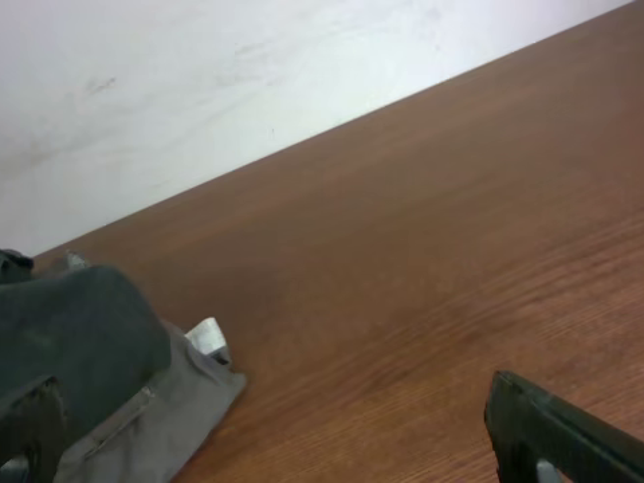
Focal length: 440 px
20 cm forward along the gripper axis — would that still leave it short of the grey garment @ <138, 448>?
Nope.
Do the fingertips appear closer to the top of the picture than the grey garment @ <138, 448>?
Yep.
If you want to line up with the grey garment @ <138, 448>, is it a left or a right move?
Left.
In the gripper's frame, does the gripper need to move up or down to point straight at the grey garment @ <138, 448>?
Down.
